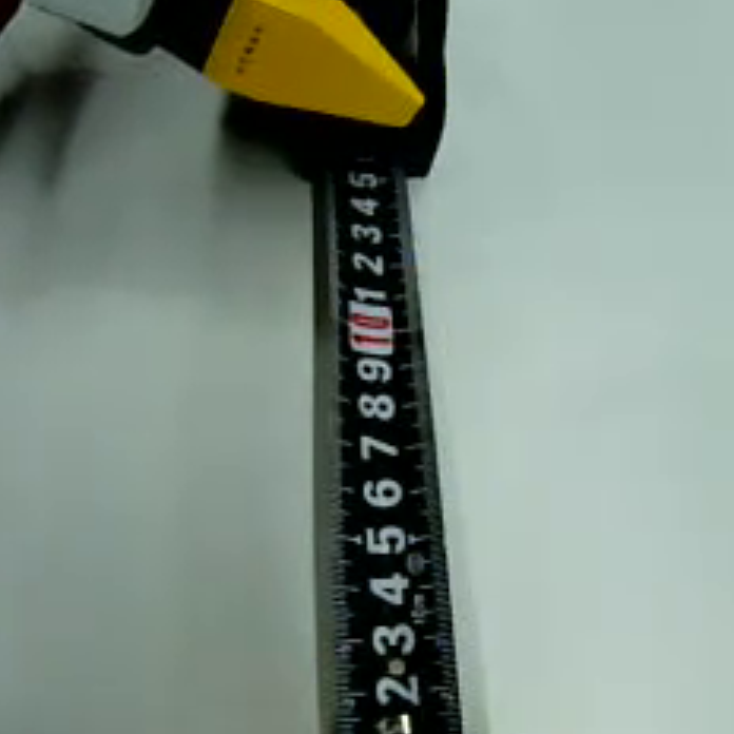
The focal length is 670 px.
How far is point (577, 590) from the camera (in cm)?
13.7
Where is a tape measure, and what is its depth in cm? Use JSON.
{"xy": [393, 688], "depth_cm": 11.2}
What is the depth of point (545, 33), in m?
0.206
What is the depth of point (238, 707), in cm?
12.9
